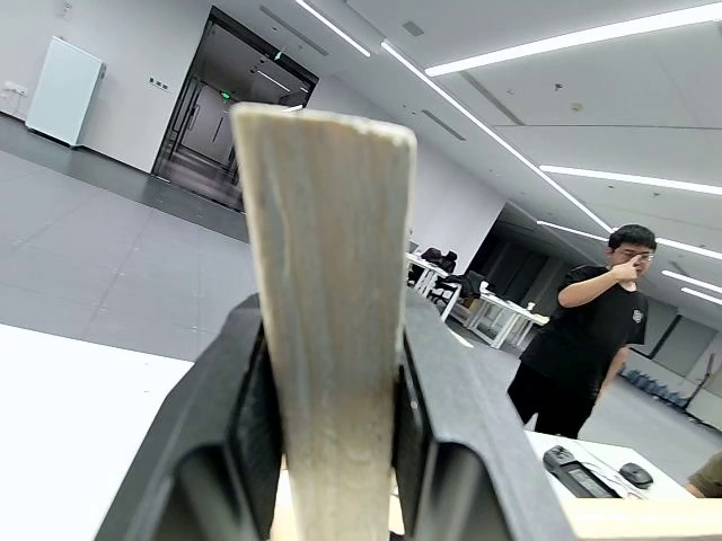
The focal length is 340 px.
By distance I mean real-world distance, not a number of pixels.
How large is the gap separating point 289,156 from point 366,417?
0.050 meters

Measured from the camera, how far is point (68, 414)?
14.41 inches

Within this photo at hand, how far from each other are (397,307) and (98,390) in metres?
0.486

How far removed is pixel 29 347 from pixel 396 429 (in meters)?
0.533

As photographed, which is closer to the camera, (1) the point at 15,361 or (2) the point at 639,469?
(1) the point at 15,361

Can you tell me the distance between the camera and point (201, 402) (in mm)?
56

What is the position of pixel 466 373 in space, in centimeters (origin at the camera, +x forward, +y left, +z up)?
(6.1, -2.0, -1.7)

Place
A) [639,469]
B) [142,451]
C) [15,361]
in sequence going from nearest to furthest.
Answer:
1. [142,451]
2. [15,361]
3. [639,469]

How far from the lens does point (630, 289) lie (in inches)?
53.51

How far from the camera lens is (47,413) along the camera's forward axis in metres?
0.355

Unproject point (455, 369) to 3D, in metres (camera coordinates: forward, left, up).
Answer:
(0.061, -0.018, -0.016)

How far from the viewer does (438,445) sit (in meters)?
0.055

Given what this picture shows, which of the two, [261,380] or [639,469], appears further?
[639,469]

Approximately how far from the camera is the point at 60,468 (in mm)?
314

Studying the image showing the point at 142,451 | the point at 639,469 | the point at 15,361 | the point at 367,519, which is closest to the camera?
the point at 142,451

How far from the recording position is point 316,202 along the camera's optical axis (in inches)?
2.25

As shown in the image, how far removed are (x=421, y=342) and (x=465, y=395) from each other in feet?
0.040

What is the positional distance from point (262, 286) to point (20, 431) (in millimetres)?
428

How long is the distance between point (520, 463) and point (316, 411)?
0.036 m

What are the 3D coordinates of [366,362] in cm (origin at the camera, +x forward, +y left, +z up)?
(6.3, -0.2, -1.5)

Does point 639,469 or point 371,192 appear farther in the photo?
point 639,469

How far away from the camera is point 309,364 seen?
63mm

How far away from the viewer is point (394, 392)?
65mm
